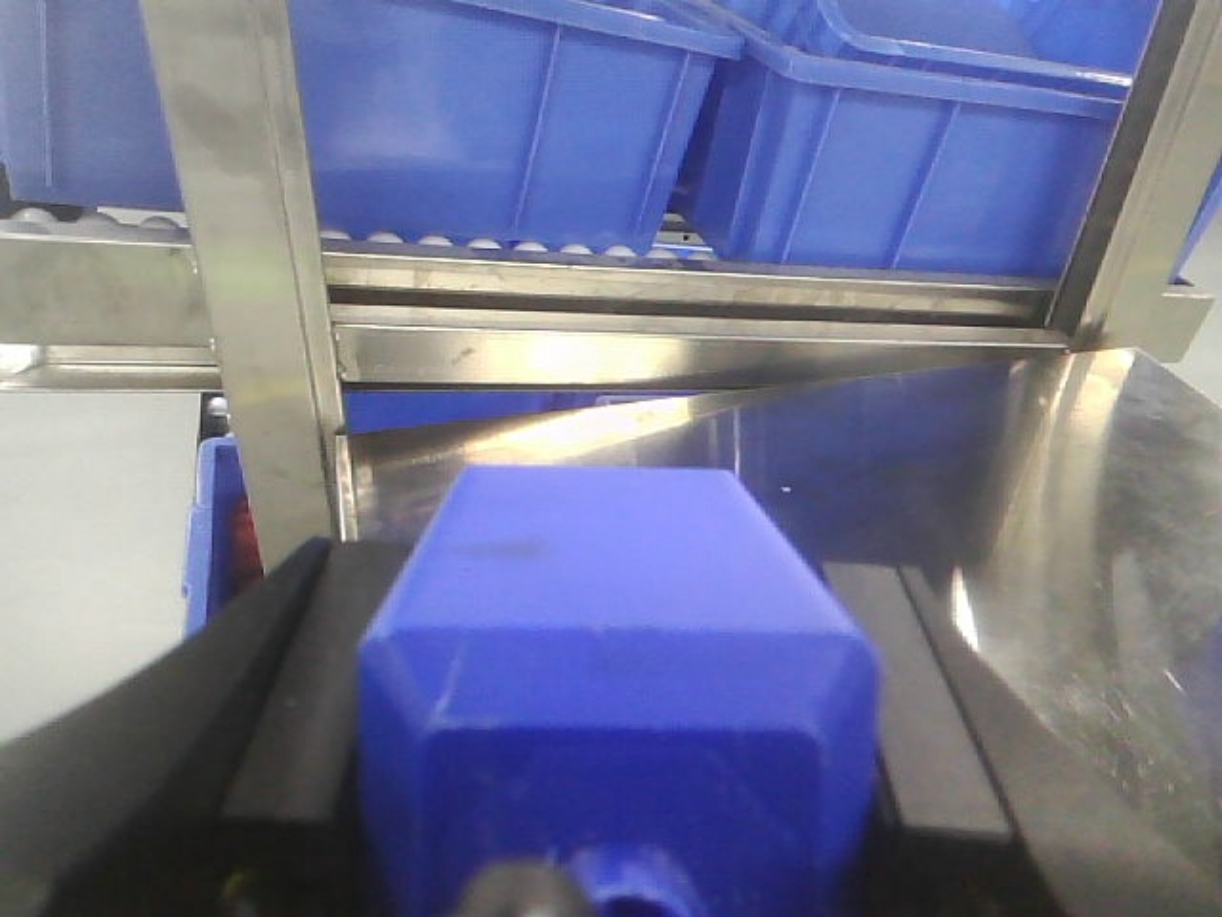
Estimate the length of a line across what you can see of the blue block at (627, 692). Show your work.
Real span ≈ 4.1 cm
Endpoints: (361, 692), (877, 692)
Span in the image = 877 − 361 = 516 px
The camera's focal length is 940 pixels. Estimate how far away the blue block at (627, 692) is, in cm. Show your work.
Depth = focal length × real span ÷ span in the image = 940 × 4.1 ÷ 516 = 7.5 cm
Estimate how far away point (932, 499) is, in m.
0.565
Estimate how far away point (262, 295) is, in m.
0.515
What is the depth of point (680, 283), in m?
0.659
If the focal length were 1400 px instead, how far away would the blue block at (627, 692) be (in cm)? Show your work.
Depth = focal length × real span ÷ span in the image = 1400 × 4.1 ÷ 516 = 11.1 cm
